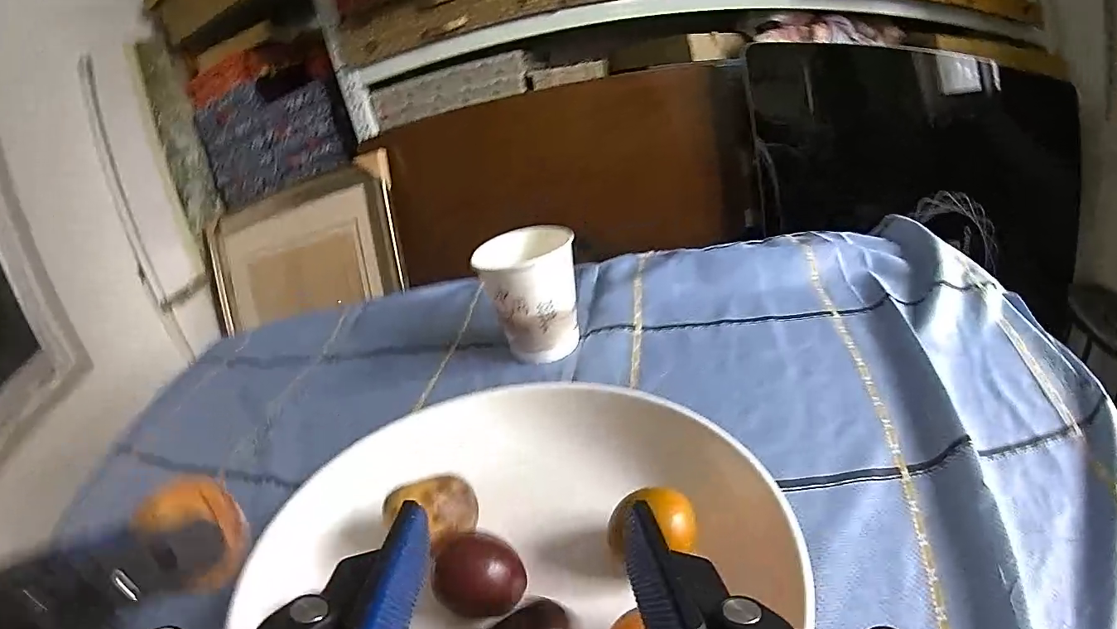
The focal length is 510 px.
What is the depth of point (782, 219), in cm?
97.5
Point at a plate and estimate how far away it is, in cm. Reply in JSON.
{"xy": [550, 457], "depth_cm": 28.0}
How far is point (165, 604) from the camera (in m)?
0.253
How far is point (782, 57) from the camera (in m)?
0.776
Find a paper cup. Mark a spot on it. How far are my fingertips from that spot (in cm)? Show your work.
Where the fingertips would meet: pixel (533, 524), depth ≈ 12.9 cm
Paper cup: pixel (527, 269), depth ≈ 33.4 cm
Forward = object depth - fingertip depth = 33.4 - 12.9 = 20.5 cm
Right of the fingertips ≈ -0.3 cm
Down from the fingertips ≈ -11.3 cm
Straight-line distance = sqrt(forward^2 + right^2 + down^2) = sqrt(20.5^2 + (-0.3)^2 + (-11.3)^2) = 23.4 cm
